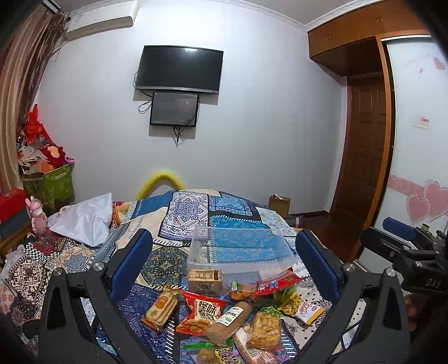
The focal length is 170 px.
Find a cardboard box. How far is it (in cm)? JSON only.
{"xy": [280, 206], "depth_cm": 151.8}
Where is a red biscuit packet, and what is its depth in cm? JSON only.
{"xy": [287, 278], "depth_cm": 26.7}
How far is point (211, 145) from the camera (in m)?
1.52
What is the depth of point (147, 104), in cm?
126.9
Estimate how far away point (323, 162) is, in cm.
191.1
